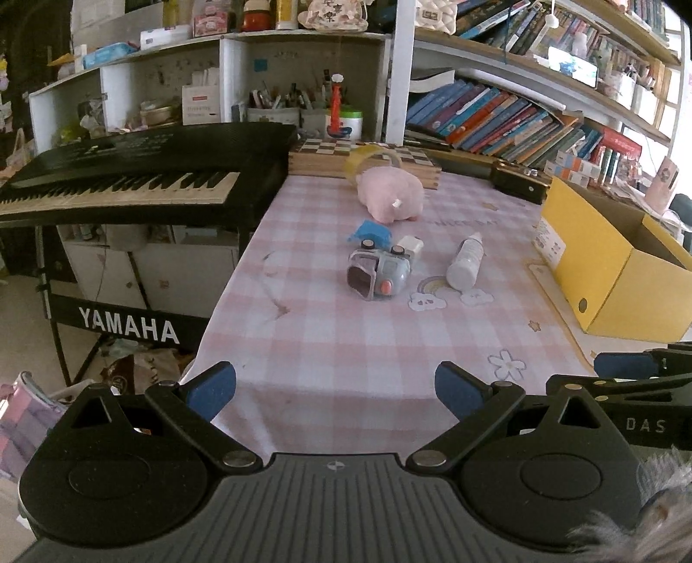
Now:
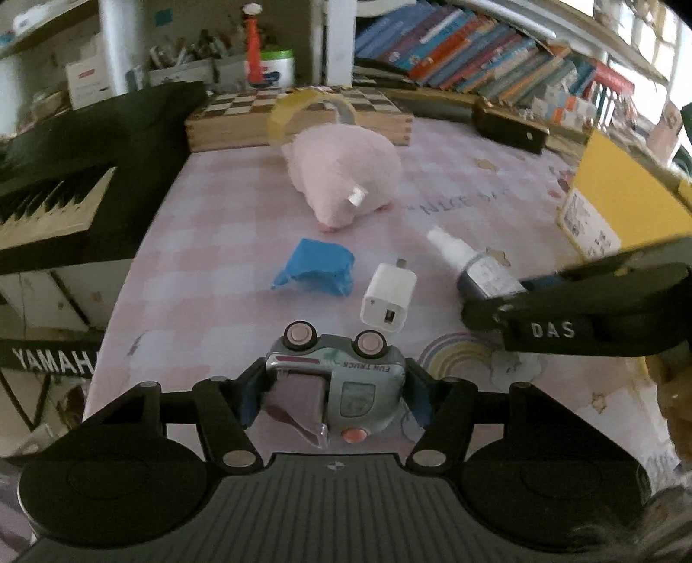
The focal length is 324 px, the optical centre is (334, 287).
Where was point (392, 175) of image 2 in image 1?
[417, 198]
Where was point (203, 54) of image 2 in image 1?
[292, 103]
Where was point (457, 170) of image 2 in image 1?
[467, 207]
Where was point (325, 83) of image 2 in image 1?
[384, 141]
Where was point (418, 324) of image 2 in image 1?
[422, 268]
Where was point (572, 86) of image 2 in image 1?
[581, 151]
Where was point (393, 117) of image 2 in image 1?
[427, 169]
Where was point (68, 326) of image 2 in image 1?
[129, 305]
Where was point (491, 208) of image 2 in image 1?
[483, 228]
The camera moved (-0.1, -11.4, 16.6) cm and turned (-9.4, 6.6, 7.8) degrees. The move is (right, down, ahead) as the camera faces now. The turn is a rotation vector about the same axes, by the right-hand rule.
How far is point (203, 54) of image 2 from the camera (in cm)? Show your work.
Match in image 1: (292, 103)
Lens distortion: too large to triangulate
Estimated depth ≈ 49.3 cm
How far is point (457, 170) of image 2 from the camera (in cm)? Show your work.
Match in image 1: (467, 207)
Lens distortion: too large to triangulate
Estimated depth ≈ 34.9 cm
